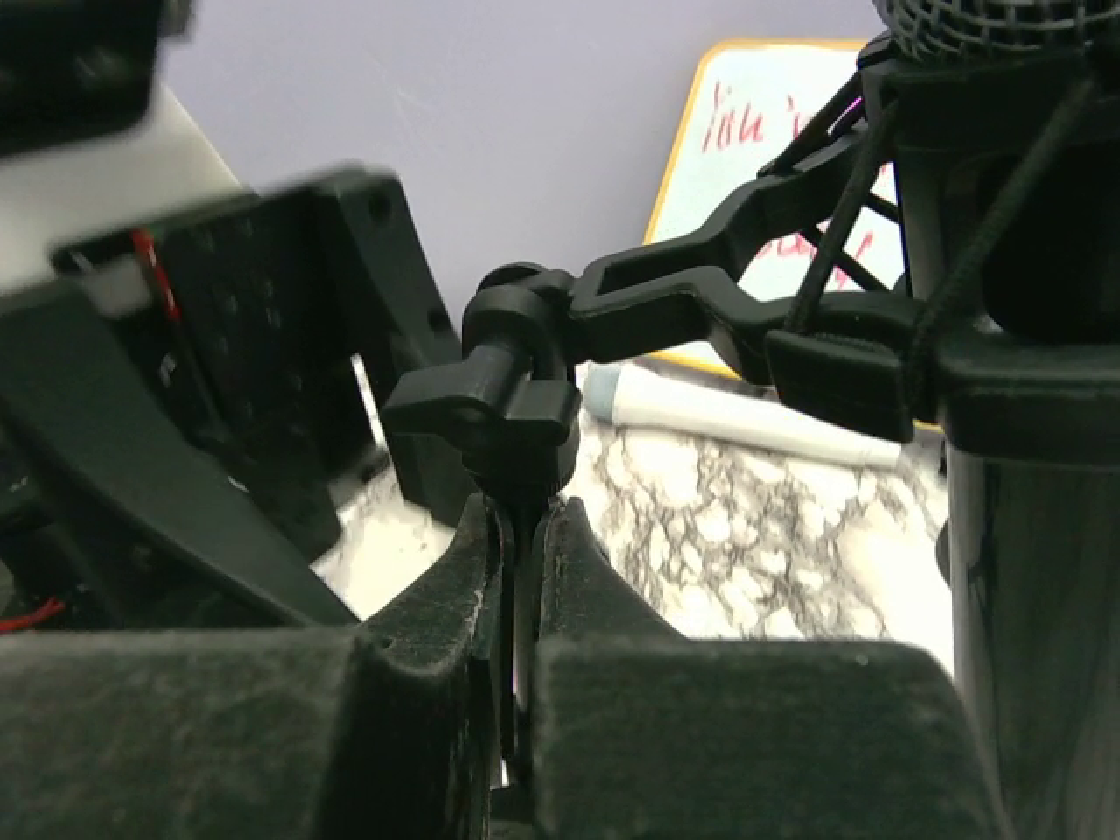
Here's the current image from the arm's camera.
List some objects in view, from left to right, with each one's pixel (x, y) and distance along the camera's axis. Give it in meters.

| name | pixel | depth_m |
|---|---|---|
| white marker | [632, 396] | 0.514 |
| small whiteboard | [746, 102] | 0.570 |

